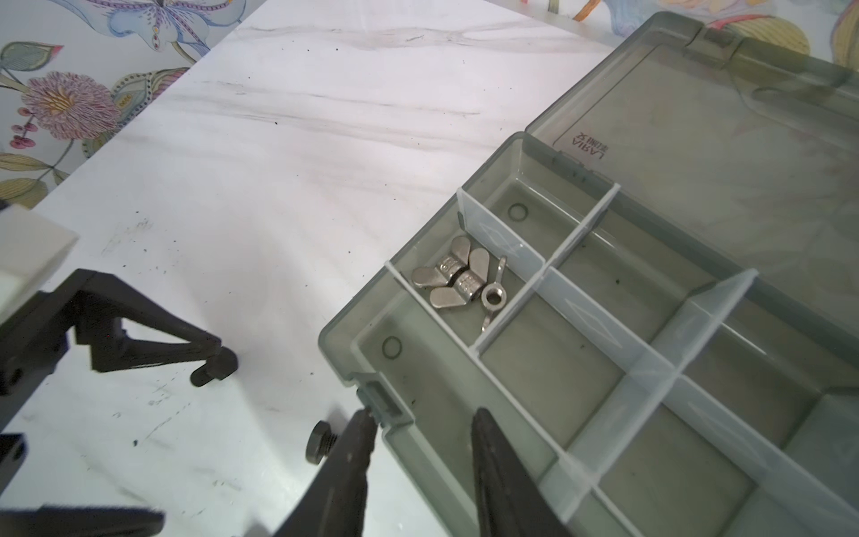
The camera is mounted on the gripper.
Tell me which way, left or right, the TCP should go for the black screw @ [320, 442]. Left
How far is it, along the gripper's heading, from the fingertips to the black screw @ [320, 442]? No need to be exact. 63 millimetres
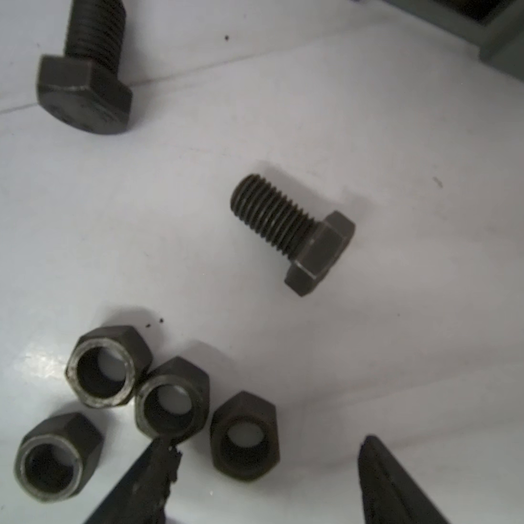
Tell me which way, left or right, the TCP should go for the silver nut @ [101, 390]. Left
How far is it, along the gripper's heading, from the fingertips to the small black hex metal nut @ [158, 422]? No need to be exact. 7 millimetres
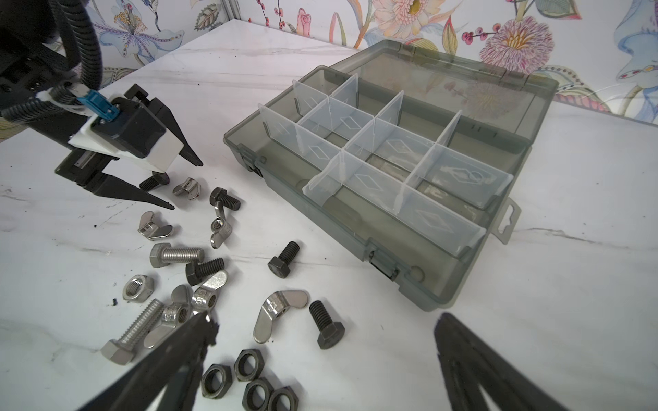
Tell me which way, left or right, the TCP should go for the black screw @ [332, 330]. Right
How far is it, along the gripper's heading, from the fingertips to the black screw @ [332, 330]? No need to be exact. 58 millimetres
